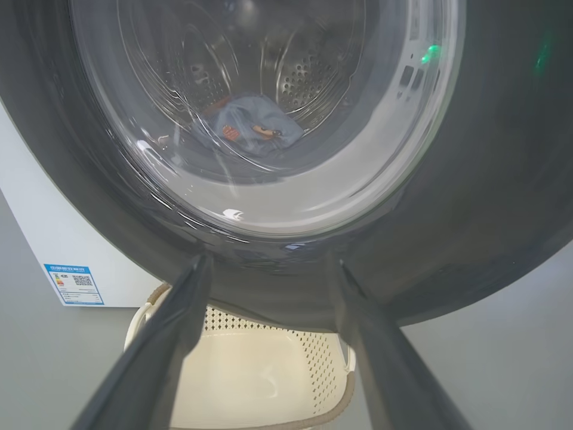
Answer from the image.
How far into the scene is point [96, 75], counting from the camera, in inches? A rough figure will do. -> 11 in
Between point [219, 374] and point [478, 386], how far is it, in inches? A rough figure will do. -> 18 in
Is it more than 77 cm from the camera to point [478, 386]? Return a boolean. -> false
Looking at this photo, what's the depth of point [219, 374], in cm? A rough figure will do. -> 46 cm
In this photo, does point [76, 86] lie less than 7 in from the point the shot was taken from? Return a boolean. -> false
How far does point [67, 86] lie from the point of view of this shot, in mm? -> 278 mm
